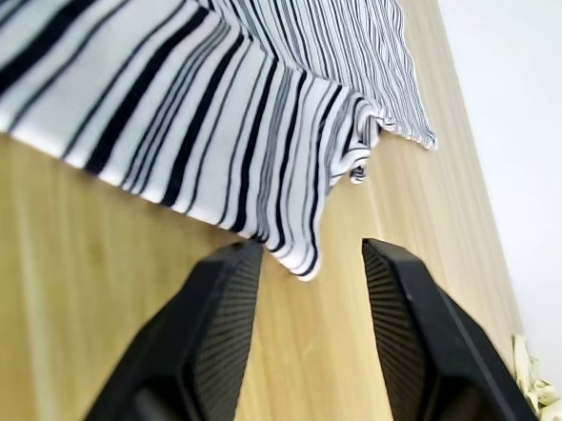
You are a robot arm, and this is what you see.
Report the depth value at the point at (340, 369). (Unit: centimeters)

16.8

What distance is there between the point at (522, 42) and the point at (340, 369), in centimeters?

67.4

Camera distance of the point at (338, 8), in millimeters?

256

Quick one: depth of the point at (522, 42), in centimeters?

52.7

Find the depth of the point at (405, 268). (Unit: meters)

0.070

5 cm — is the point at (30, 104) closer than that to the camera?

no

